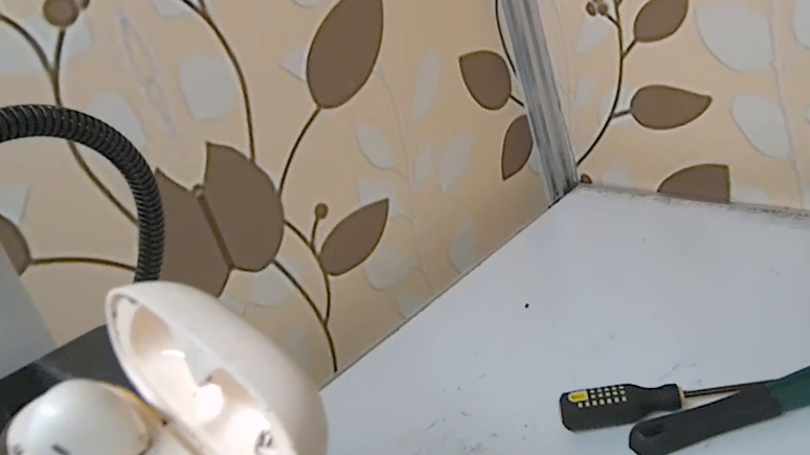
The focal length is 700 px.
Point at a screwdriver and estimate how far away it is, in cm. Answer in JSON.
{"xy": [601, 406], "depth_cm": 54.0}
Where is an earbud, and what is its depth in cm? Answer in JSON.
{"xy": [77, 436], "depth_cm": 11.3}
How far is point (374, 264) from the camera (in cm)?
84.0
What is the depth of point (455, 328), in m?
0.741
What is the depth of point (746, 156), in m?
0.783
